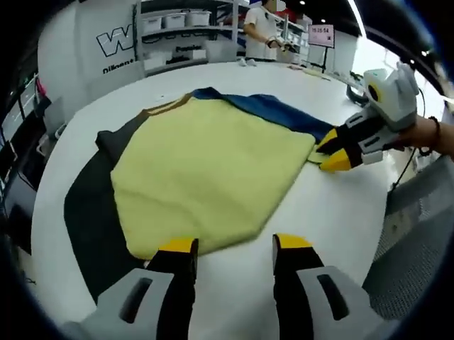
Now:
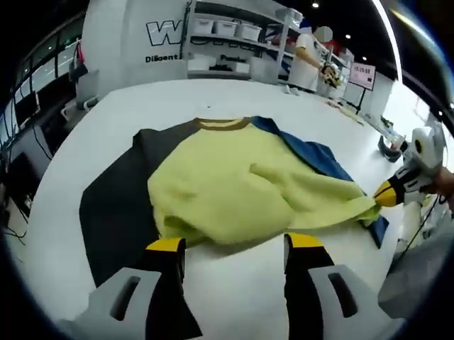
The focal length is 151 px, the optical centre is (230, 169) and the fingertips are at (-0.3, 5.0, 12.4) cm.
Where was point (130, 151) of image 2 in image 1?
[97, 156]
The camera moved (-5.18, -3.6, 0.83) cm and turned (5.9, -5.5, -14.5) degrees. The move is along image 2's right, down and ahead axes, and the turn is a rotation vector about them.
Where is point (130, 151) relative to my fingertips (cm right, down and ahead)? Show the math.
Match in image 1: (97, 156)
Lens distortion: too large to triangulate
Depth by eye ≈ 21.7 cm
Right of the camera ≈ -17.3 cm
Down from the camera ≈ -3.2 cm
From the fingertips = (right, down, depth) - fingertips = (-17.3, -3.2, 21.7) - (-0.3, 5.0, 12.4) = (-17.0, -8.2, 9.3) cm
Between the fingers? no
